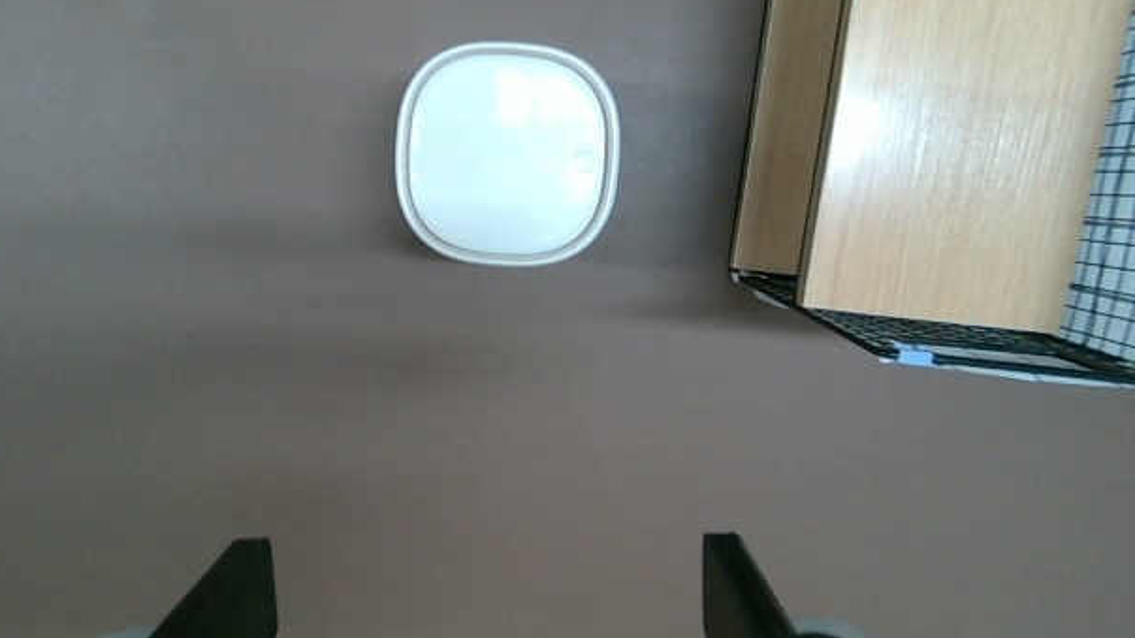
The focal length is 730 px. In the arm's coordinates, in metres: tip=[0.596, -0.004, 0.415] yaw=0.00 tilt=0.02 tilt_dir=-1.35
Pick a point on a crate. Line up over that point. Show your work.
Crate: pixel (957, 74)
Where the gripper would land: (528, 266)
Offset right in the image ≈ 0.243 m
Offset up in the image ≈ 0.123 m
Image right, in the arm's axes = (cos(yaw), sin(yaw)) = (cos(0.00), sin(0.00)) = (1.000, 0.000)
Image up, in the arm's axes = (-sin(yaw), cos(yaw)) = (0.000, 1.000)
Move = offset right * image right + offset up * image up = 0.243 * (1.000, 0.000) + 0.123 * (0.000, 1.000) = (0.243, 0.123) m
New position = tip + move = (0.596, -0.004) + (0.243, 0.123) = (0.839, 0.119) m
Distance to move = sqrt(0.243^2 + 0.123^2) = 0.272 m
Lined up before the move (within 0.02 m)? 0.272 >= 0.02, so no
